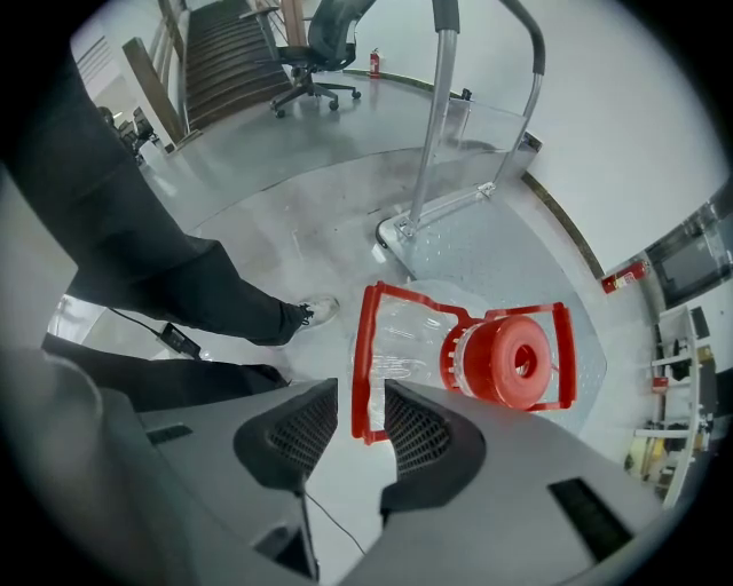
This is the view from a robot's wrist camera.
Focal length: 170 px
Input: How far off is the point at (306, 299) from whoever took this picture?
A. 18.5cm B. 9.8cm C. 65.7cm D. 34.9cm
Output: C. 65.7cm
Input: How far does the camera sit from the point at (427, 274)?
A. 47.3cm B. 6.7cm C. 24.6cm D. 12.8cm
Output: A. 47.3cm
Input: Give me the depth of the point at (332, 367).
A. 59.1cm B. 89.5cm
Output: A. 59.1cm
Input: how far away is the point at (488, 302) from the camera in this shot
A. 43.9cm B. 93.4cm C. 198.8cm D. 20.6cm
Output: A. 43.9cm
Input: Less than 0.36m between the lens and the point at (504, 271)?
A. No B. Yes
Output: A. No
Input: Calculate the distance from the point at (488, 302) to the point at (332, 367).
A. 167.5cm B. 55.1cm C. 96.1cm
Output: B. 55.1cm
